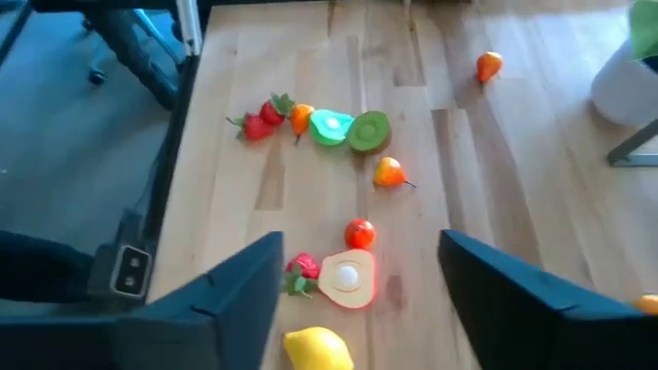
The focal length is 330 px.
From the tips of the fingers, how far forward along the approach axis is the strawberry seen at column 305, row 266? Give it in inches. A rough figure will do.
7
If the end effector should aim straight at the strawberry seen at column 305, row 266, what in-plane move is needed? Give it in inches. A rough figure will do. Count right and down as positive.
-2, +5
